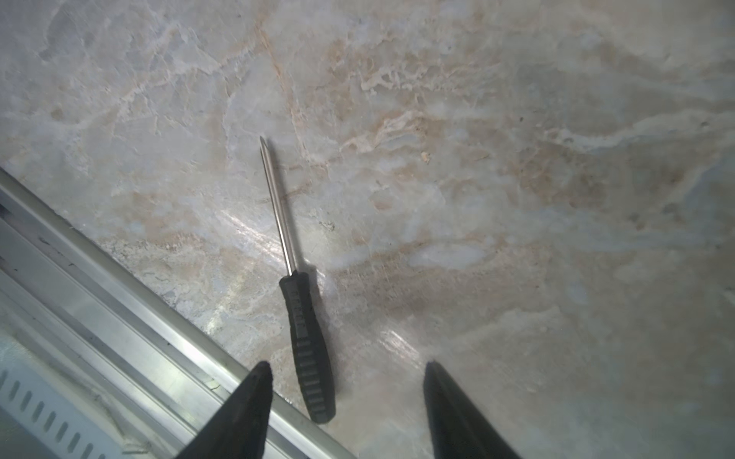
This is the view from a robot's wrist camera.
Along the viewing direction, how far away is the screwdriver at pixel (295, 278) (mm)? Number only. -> 138
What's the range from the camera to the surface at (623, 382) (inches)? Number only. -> 5.0
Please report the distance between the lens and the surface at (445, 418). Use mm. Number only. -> 75
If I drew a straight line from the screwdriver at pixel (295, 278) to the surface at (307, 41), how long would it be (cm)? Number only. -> 11.6
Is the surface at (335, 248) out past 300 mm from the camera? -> no
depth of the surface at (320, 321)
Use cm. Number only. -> 14.5
